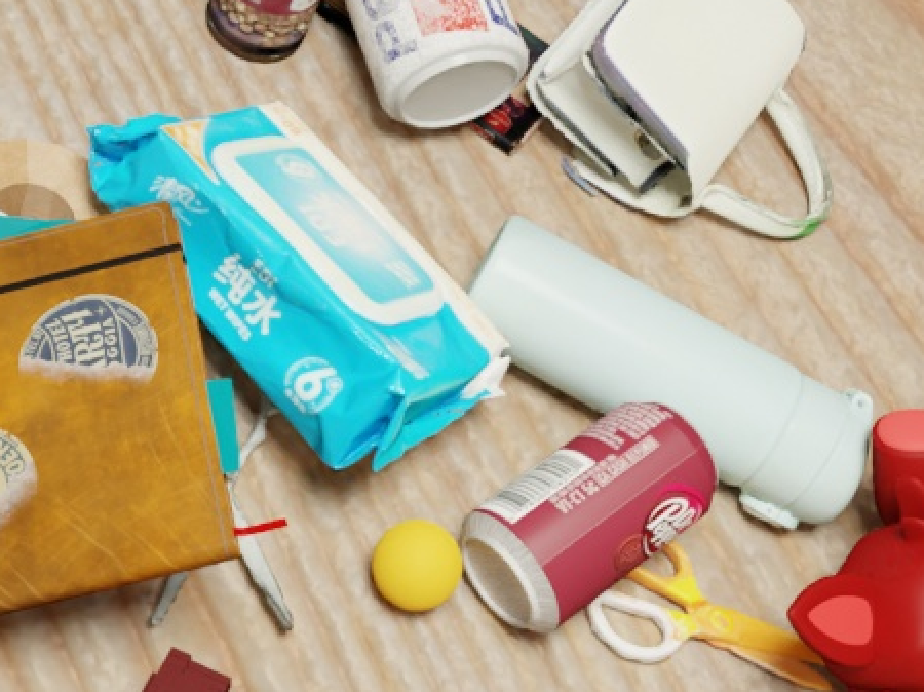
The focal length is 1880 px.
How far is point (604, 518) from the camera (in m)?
0.821
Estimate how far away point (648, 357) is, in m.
0.880
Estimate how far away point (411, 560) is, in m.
0.815
